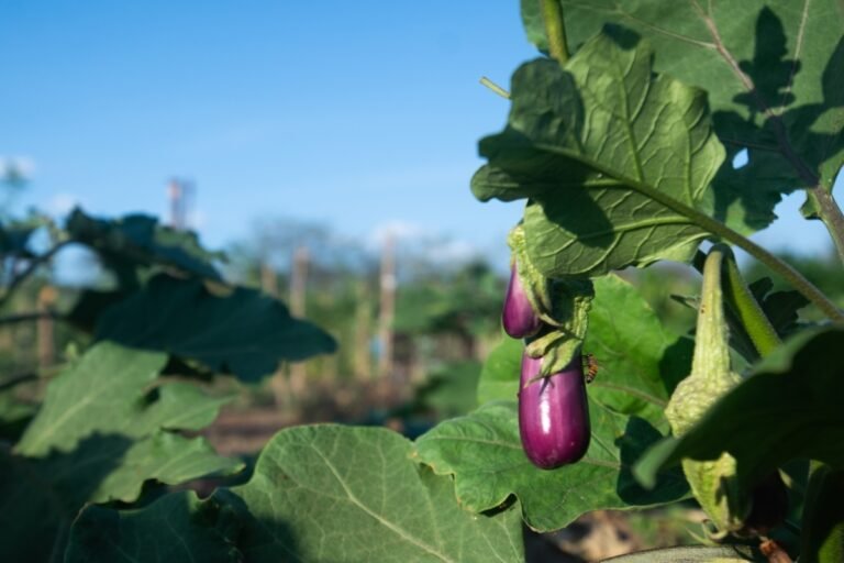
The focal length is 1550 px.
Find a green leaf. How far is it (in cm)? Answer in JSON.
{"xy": [533, 486], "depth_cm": 121.7}
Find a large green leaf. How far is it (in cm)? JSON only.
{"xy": [604, 159], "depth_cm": 100.9}
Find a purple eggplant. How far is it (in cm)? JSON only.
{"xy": [553, 414], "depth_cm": 105.3}
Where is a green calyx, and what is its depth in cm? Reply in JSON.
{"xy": [700, 401], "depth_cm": 97.9}
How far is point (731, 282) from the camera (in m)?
1.070
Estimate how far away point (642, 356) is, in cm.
135.6
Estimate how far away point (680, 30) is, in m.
1.246
